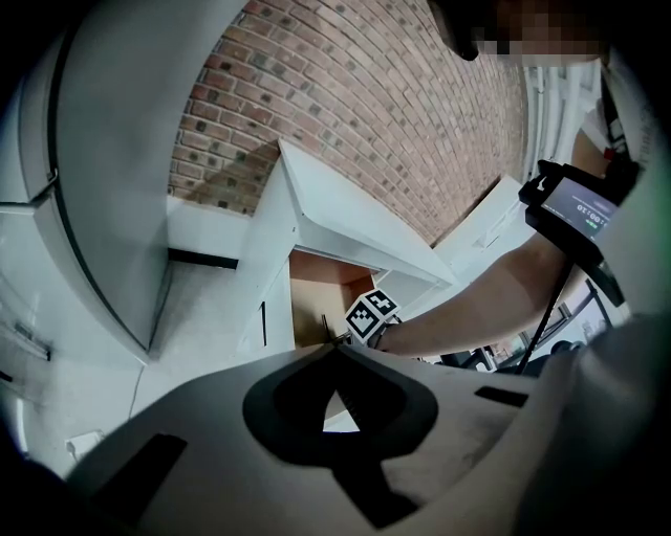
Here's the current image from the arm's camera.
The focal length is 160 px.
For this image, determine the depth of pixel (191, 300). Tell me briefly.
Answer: It's 64.0 cm away.
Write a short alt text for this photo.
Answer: Fisheye view of an arm reaching by an open drawer
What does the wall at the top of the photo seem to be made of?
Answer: Reddish-brown brick
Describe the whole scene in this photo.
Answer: A wide, fisheye view shows a room with a patterned brick wall, white furniture and a pale floor. A person's bare arm reaches in from the right towards an open compartment, next to a cube with black-and-white square markers. A small device with a lit screen is near the arm, and a large pale grey surface fills the left side.
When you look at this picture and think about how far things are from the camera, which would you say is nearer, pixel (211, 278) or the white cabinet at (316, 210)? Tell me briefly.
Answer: It looks like the white cabinet at (316, 210) is nearer.
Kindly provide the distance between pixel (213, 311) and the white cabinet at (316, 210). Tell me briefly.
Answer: 84.6 cm
